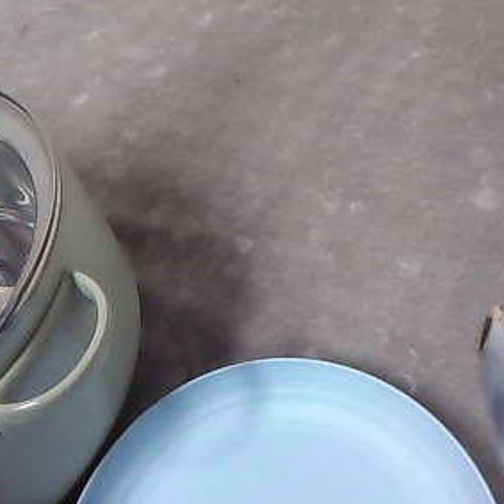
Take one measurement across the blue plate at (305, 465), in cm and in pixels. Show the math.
Physical size ≈ 18.6 cm
Edge pixels: (88, 485), (485, 485)
Size in pixels = 485 − 88 = 397 px
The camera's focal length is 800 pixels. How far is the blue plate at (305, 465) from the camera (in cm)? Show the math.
Distance from the camera = focal length × physical size ÷ size in pixels = 800 × 18.6 ÷ 397 = 37.5 cm
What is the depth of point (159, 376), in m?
0.453
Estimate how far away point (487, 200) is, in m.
0.470
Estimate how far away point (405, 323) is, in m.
0.434
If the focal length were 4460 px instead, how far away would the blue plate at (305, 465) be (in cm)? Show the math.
Distance from the camera = focal length × physical size ÷ size in pixels = 4460 × 18.6 ÷ 397 = 209.0 cm
